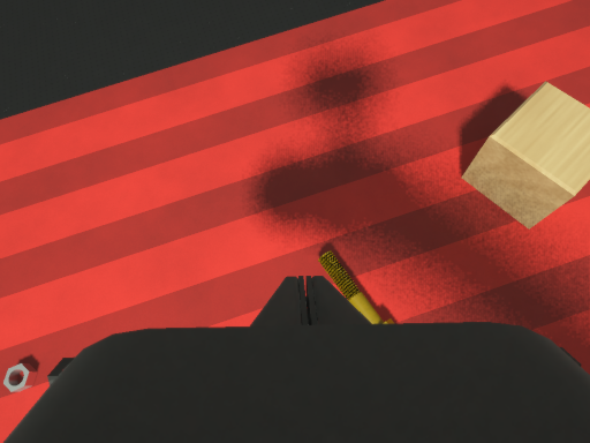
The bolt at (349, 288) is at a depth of 21.4 centimeters.
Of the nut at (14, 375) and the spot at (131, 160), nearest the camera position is the nut at (14, 375).
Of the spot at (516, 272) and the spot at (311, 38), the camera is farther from the spot at (311, 38).
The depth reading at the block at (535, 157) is 19.3 centimeters.
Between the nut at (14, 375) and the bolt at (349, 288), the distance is 19.3 centimeters.
